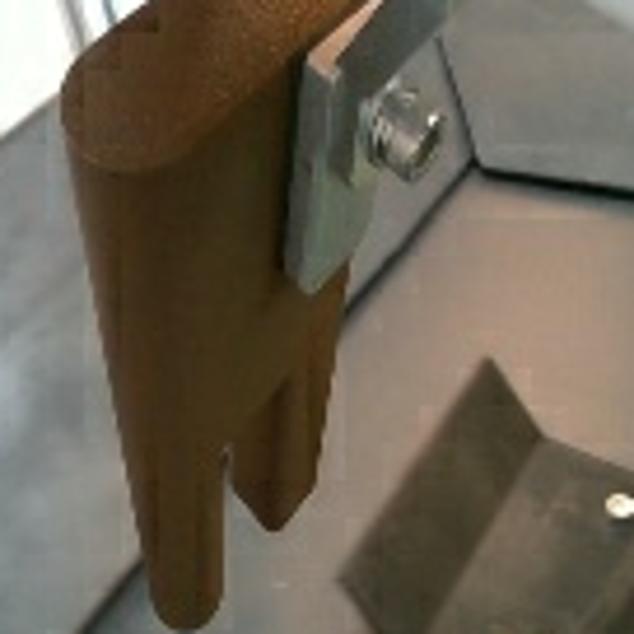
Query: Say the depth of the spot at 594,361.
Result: 40.8cm, roughly.
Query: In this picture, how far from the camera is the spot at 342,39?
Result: Roughly 12.1cm.
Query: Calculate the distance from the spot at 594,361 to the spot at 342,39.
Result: ~32.4cm
